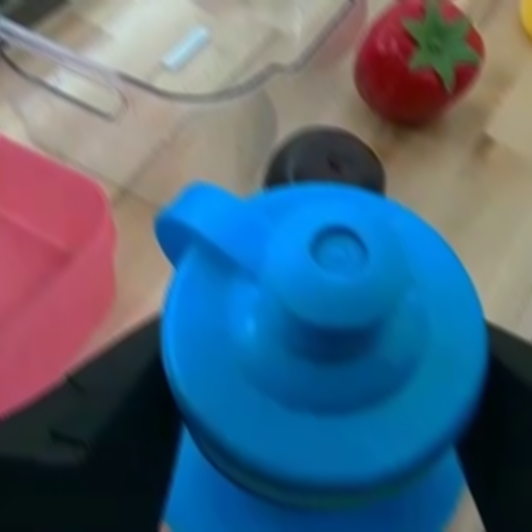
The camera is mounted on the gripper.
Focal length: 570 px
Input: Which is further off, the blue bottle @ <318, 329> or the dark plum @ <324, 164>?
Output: the dark plum
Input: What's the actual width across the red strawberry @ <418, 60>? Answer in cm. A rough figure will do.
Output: ~7 centimeters
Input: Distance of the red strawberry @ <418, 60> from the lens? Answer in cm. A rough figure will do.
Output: ~29 centimeters
